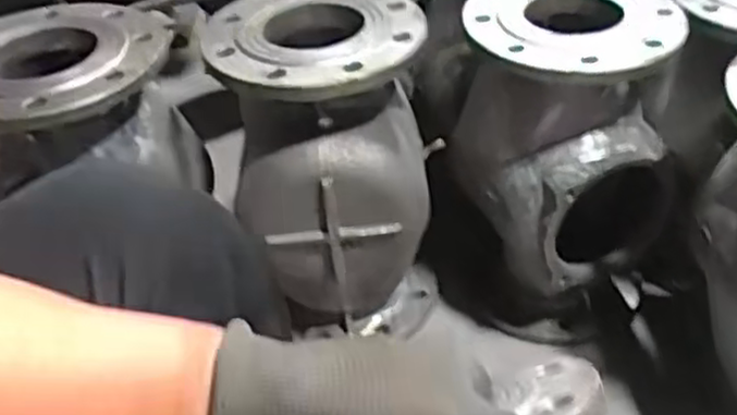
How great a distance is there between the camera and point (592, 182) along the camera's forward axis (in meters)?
0.779

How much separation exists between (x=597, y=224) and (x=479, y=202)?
141mm

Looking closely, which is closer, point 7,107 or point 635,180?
point 7,107

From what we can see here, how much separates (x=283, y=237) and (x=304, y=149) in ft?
0.327

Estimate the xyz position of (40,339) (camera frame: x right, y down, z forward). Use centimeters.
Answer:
(-12.0, 4.9, 31.5)

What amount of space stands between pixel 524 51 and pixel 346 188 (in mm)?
213

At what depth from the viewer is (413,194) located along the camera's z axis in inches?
31.37

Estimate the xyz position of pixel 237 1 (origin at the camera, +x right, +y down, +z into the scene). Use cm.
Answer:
(-13.1, -21.0, 83.4)

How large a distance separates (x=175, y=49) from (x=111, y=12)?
70.7cm

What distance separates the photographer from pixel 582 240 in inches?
33.38

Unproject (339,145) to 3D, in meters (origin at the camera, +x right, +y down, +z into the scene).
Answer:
(-0.026, -0.058, 0.759)

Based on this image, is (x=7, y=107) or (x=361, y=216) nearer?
(x=7, y=107)

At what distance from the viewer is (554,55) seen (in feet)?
2.357

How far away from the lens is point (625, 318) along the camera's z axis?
0.955 meters

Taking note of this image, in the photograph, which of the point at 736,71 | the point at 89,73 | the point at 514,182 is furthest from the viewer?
the point at 514,182

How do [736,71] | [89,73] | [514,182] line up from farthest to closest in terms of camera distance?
[514,182]
[89,73]
[736,71]

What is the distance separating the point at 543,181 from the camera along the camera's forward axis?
77.1 cm

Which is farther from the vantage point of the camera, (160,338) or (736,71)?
(736,71)

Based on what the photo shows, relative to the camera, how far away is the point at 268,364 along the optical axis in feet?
1.059

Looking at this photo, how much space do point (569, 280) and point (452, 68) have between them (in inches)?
11.49

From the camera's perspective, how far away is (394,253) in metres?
0.848

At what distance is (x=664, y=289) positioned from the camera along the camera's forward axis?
98.1 cm

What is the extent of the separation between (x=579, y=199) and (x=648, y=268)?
0.267 meters
